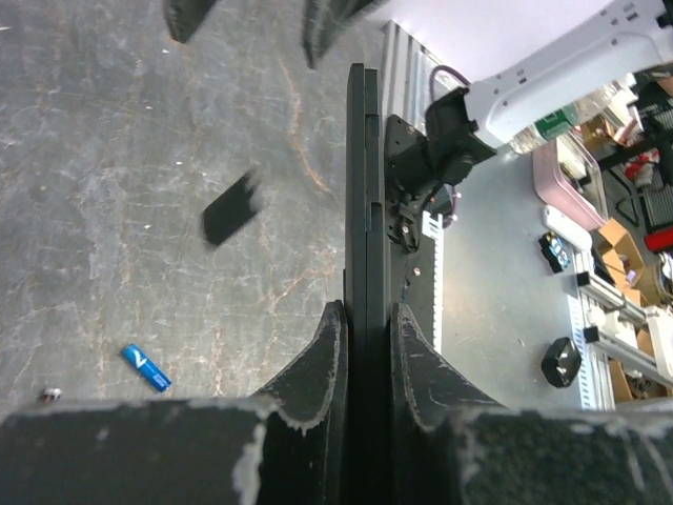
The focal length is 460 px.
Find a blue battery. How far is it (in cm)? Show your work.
Location: (134, 355)
Edge pixels: (126, 347), (166, 387)
Apparent size = sqrt((166 - 126)^2 + (387 - 347)^2) = 57 px
Real size ≈ 4.2 cm
Depth = focal length * real size / apparent size = 460 * 4.2 / 57 = 33.9 cm
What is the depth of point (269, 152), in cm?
49.1
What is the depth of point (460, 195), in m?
0.686
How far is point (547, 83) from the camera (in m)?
0.445
